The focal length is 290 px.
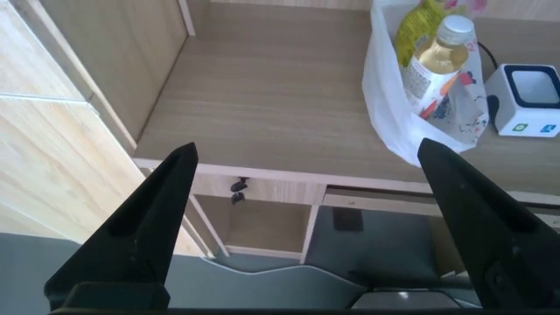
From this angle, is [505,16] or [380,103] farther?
[505,16]

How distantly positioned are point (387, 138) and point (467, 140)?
0.354ft

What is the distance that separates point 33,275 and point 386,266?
1.31 meters

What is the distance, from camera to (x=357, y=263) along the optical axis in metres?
1.08

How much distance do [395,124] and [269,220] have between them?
0.70m

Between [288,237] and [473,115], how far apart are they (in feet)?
2.31

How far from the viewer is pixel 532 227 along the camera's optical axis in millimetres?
81

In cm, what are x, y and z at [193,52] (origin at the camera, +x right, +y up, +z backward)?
(-17.9, 23.7, -61.0)

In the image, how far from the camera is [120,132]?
45.2cm

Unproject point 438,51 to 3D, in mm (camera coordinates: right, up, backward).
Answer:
(217, 154, -393)

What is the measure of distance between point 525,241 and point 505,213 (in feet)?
0.04

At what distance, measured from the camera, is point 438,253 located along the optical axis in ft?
3.51

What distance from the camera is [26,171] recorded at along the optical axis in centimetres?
58.0

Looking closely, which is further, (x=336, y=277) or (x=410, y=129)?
(x=336, y=277)

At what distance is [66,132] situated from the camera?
0.45m

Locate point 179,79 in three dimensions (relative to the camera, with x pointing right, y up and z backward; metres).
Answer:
(-0.193, 0.166, -0.565)

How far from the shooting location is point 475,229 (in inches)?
3.63

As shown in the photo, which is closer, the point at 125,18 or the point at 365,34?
the point at 125,18

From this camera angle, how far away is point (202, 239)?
0.92 m

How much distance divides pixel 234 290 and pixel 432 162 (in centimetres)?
103.8

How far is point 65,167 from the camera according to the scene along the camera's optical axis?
0.55m

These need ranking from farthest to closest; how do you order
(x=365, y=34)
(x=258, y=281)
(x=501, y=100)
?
1. (x=258, y=281)
2. (x=365, y=34)
3. (x=501, y=100)

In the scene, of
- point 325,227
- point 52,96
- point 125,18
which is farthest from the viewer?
point 325,227
